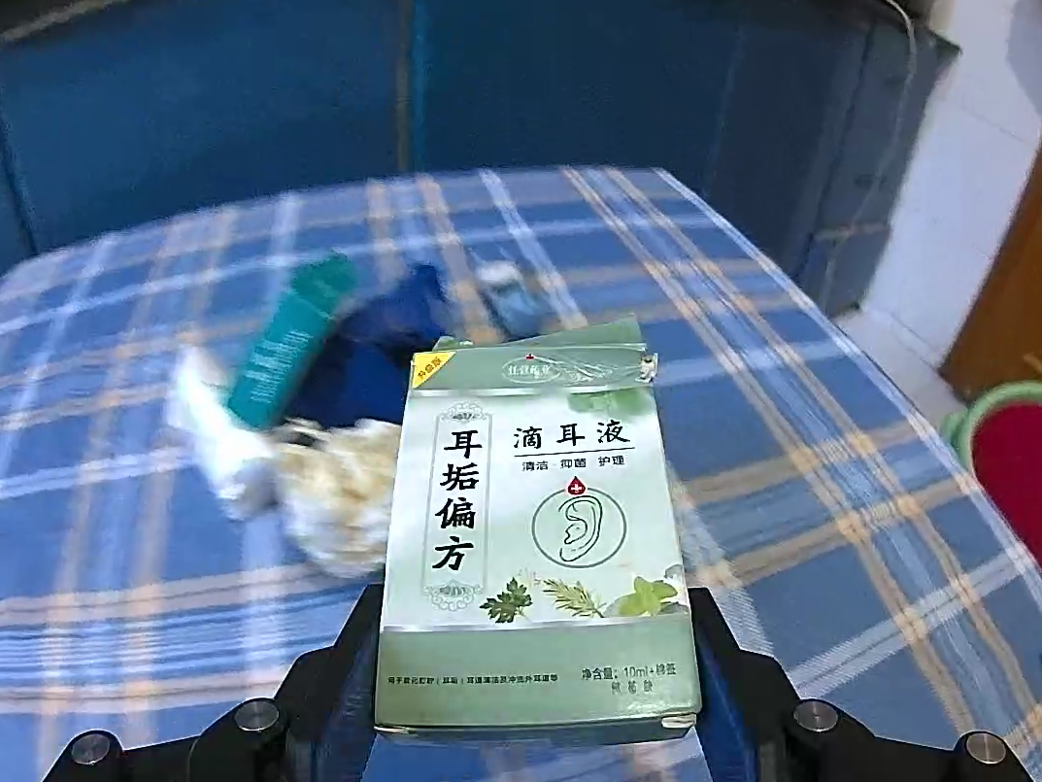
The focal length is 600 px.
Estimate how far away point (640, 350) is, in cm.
14.0
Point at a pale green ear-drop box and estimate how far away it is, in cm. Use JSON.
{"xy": [537, 613], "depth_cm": 10.3}
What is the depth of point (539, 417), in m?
0.129
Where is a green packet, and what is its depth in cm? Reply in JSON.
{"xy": [278, 359], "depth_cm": 18.3}
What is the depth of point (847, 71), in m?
0.806
